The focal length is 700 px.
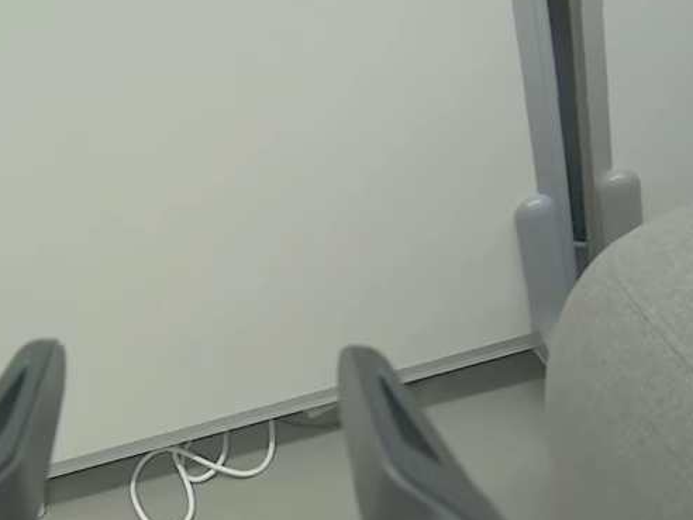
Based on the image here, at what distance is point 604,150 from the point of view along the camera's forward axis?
73.3 centimetres

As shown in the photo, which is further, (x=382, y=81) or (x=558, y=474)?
(x=382, y=81)

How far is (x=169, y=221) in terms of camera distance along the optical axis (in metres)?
0.690

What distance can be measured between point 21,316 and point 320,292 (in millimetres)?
330

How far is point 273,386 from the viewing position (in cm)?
79.6

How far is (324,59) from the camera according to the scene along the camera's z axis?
651 mm

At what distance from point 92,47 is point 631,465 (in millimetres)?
532

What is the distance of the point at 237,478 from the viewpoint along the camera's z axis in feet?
2.692

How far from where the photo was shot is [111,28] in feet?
1.988

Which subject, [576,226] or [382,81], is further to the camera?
[576,226]

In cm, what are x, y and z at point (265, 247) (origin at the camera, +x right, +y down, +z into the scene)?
(-8.5, -1.3, 71.8)

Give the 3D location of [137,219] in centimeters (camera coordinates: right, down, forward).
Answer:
(-21.2, -4.3, 68.3)

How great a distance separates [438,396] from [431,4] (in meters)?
0.452

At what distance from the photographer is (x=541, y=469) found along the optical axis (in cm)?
74.5

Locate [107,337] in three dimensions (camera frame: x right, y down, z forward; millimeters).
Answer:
(-265, 85, 734)

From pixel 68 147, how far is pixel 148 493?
0.450 m

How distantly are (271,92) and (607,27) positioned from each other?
0.991 feet

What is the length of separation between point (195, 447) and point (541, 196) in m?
0.519

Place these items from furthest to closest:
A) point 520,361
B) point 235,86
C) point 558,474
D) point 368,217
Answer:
point 520,361 > point 368,217 > point 235,86 > point 558,474

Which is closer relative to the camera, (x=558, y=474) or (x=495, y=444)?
(x=558, y=474)

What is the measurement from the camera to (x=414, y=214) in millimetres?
730

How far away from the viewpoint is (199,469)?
847mm

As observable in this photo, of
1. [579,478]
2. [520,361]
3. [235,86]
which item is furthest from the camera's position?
[520,361]
